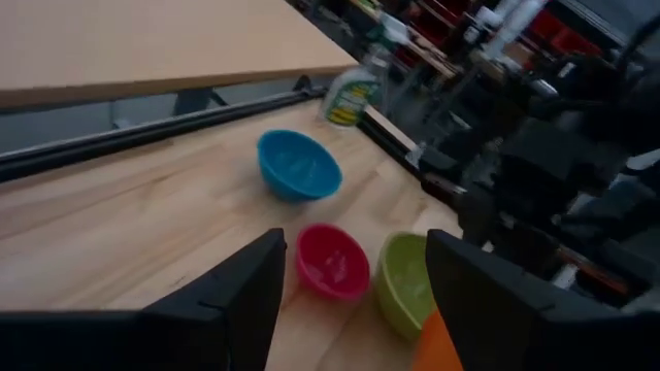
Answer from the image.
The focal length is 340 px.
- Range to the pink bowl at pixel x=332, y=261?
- 49.6cm.
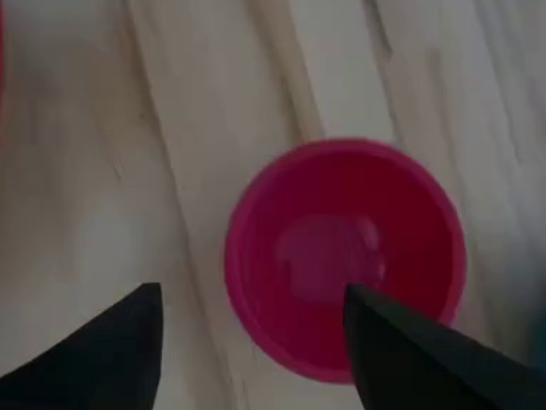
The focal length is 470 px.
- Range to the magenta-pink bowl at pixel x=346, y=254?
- 27.1cm.
